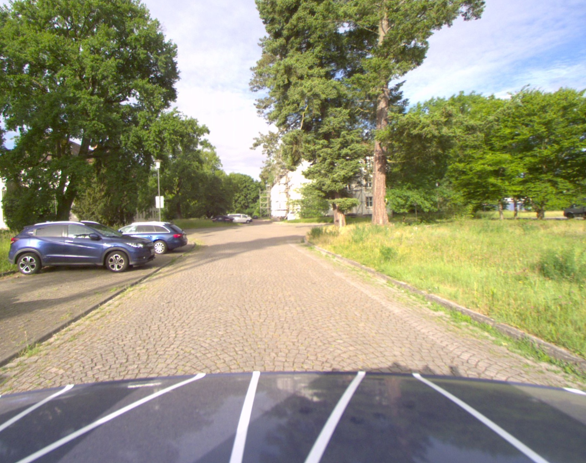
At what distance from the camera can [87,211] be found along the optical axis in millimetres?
42120

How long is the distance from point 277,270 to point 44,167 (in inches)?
1101

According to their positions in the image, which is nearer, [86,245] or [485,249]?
[86,245]

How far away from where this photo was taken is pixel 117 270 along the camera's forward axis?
29.3 feet

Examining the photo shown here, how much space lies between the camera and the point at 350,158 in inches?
850

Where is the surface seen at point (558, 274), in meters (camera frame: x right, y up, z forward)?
(4.66, -0.75, 6.21)

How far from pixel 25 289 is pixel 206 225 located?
124ft

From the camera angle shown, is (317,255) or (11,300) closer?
(11,300)

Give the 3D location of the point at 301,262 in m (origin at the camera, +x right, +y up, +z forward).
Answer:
(0.22, -1.07, 11.16)

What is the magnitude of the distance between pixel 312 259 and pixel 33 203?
25.8m

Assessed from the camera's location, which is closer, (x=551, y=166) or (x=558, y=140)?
(x=558, y=140)

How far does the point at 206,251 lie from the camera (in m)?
15.6

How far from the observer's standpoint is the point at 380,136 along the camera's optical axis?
18.7 m

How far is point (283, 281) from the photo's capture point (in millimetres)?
7970

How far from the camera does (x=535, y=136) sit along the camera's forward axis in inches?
1054

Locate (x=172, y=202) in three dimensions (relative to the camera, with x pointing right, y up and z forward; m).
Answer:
(-26.60, 6.31, 65.20)

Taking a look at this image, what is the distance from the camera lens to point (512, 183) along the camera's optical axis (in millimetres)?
28513

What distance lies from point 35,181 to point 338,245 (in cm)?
2632

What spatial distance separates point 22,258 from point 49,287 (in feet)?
6.97

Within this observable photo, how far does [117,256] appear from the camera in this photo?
8834 mm

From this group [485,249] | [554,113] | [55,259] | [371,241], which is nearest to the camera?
[55,259]

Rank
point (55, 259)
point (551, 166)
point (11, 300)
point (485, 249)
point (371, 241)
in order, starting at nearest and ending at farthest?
point (11, 300)
point (55, 259)
point (485, 249)
point (371, 241)
point (551, 166)

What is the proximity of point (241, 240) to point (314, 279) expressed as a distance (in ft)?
41.4
